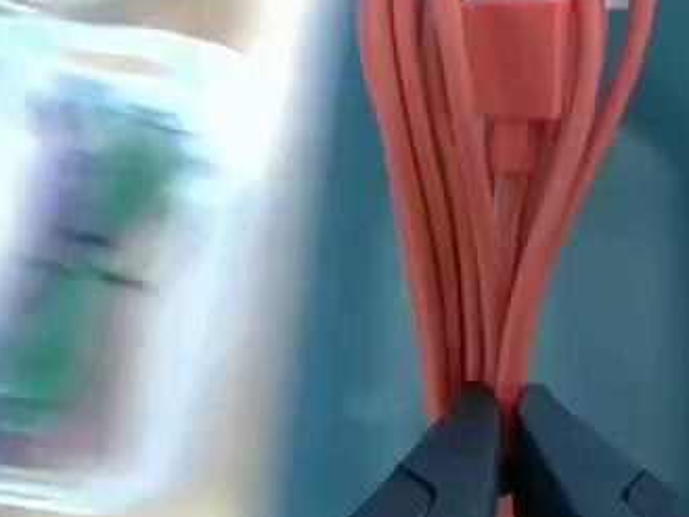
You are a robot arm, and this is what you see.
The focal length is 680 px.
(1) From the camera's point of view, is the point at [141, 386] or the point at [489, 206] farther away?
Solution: point at [141, 386]
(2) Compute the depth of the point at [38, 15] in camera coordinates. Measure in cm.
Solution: 41.0
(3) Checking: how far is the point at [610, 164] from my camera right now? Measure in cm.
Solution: 35.3
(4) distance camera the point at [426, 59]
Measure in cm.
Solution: 10.1
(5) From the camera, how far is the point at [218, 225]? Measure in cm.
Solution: 35.7
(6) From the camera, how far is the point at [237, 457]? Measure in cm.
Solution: 31.4
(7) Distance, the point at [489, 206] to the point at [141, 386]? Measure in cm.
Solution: 26.5
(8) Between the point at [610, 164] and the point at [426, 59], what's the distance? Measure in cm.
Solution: 28.5
